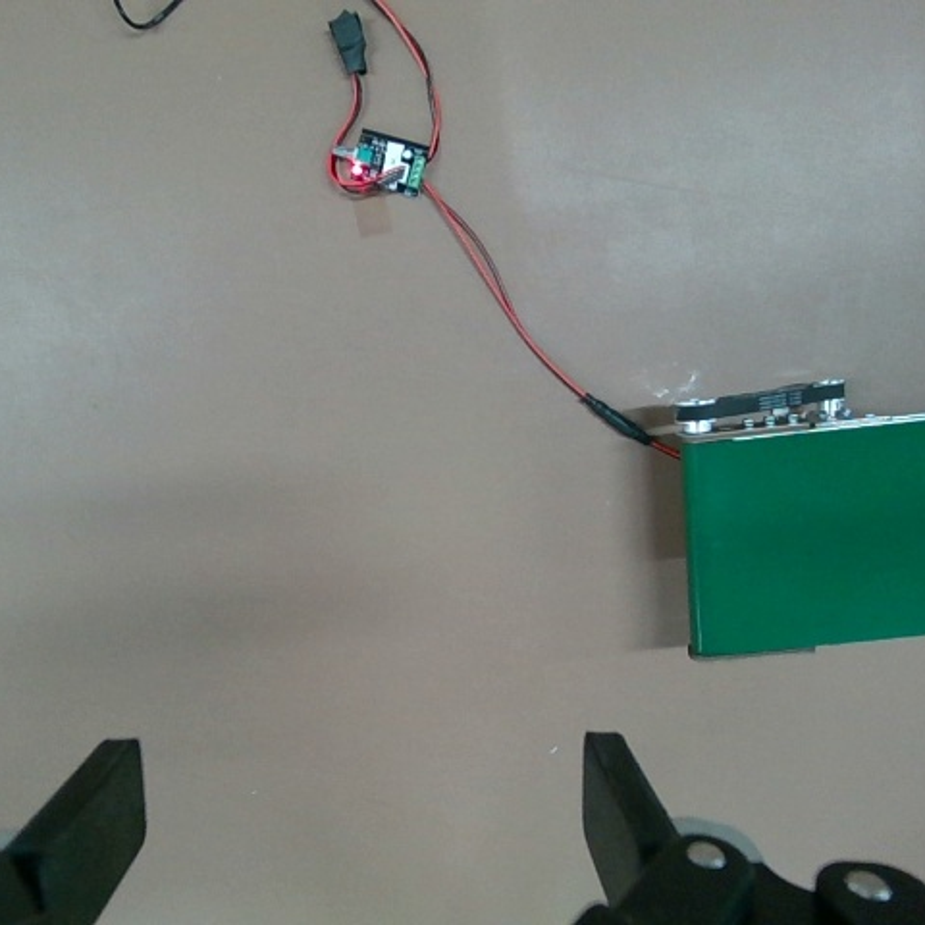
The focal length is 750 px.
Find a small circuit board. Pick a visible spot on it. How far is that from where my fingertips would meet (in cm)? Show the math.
Where the fingertips would meet: at (367, 753), depth ~ 16.4 cm
Small circuit board: at (380, 153), depth ~ 51.6 cm
Ahead = object depth - fingertip depth = 51.6 - 16.4 = 35.2 cm
Right of the fingertips ~ -1.3 cm
Down from the fingertips ~ -28.3 cm
Distance = sqrt(ahead**2 + right**2 + down**2) = sqrt(35.2**2 + (-1.3)**2 + (-28.3)**2) = 45.2 cm
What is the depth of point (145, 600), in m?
0.590
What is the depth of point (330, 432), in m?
0.561
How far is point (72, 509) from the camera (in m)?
0.579
